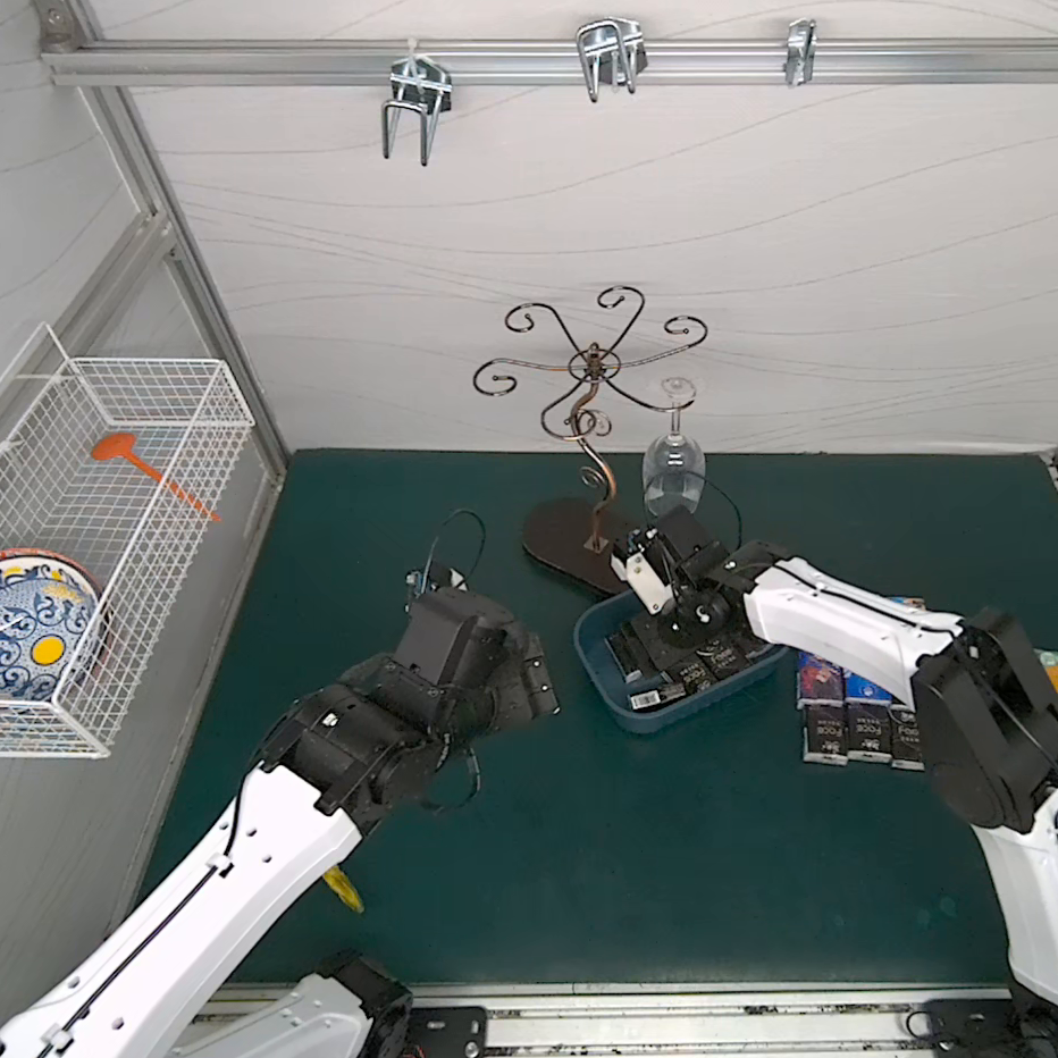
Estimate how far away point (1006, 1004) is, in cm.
77.4
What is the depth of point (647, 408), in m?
0.821
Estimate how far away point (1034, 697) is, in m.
0.569
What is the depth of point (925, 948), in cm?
82.8
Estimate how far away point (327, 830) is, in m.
0.467
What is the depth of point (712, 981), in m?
0.800
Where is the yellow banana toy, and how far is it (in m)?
(335, 879), 0.801 m
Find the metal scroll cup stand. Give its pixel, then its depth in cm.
(577, 414), 95.9 cm
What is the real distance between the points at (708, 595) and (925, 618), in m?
0.190
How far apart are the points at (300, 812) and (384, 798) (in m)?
0.048
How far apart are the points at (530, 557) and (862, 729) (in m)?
0.474
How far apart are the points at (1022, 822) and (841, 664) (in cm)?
16.0
